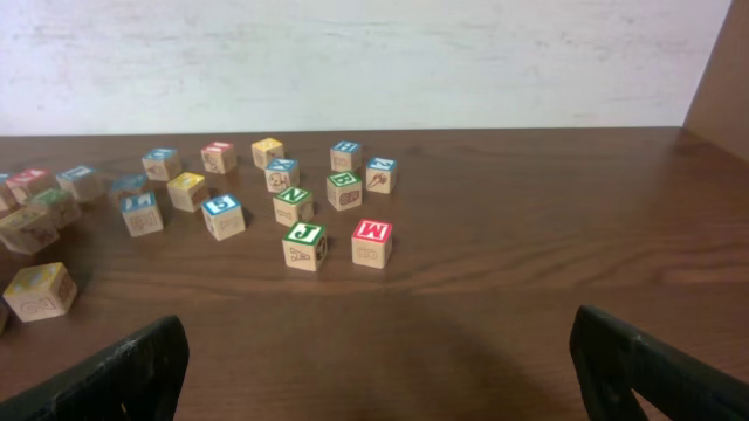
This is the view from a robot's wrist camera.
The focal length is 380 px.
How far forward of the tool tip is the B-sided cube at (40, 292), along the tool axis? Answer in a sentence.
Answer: The along-axis distance from the fingertips to the B-sided cube at (40, 292) works out to 6.0 in.
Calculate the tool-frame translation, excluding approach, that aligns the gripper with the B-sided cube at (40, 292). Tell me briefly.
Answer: You'd move 9.6 in to the left and 3.9 in down.
